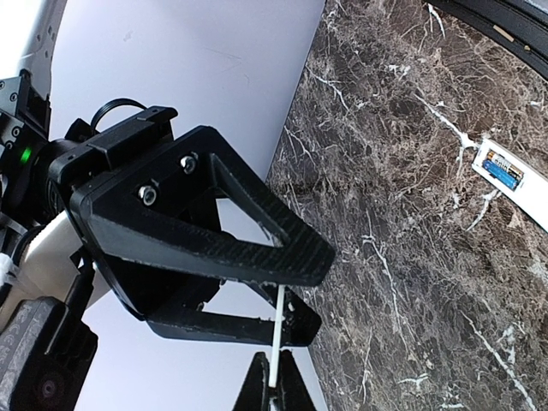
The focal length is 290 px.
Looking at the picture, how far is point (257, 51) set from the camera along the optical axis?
0.623 m

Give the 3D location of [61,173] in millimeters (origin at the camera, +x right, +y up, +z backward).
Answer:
(-76, 12, -89)

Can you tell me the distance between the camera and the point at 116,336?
60.9 cm

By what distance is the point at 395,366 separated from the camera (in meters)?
0.381

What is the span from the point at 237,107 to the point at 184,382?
69.5cm

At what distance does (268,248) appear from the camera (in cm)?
8.6

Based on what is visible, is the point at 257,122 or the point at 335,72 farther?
the point at 257,122

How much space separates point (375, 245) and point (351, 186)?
0.111 meters

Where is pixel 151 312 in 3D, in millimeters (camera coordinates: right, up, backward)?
(-55, -50, -127)

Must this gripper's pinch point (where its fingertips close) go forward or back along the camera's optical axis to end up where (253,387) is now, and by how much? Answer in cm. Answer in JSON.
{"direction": "back", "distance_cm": 2.4}

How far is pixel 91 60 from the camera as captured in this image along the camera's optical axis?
51.8 centimetres

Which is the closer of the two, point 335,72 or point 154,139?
point 154,139

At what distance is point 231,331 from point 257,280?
46mm

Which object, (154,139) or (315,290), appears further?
(315,290)

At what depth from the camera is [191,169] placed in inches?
4.28

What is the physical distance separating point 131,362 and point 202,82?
0.692m

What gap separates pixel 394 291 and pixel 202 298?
1.132ft

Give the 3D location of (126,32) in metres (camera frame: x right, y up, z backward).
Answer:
(-0.299, 0.370, -0.500)

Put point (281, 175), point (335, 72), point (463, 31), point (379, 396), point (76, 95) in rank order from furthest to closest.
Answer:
1. point (281, 175)
2. point (76, 95)
3. point (335, 72)
4. point (379, 396)
5. point (463, 31)

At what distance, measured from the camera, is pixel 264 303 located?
757 mm

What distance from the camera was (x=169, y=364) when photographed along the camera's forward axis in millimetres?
603

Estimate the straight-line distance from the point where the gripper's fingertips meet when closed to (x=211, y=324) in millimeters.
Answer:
38

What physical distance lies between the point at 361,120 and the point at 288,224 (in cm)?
40.5

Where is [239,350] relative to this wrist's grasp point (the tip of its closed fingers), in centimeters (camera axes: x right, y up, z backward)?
(-7.0, -30.0, -57.1)

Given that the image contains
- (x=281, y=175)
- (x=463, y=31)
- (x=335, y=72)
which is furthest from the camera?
(x=281, y=175)

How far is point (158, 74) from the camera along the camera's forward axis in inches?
23.71

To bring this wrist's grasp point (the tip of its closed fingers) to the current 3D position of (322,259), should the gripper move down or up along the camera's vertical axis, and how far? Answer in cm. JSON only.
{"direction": "up", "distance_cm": 3.8}
